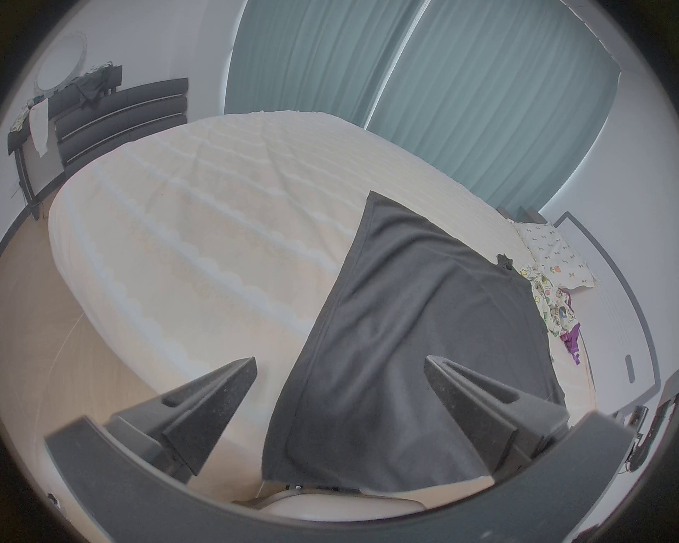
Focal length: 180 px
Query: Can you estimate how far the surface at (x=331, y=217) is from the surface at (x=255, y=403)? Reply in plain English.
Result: 240 mm
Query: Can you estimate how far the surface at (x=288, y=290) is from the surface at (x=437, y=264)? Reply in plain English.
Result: 244 mm
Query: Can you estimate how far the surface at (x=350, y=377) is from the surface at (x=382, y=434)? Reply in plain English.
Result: 55 mm
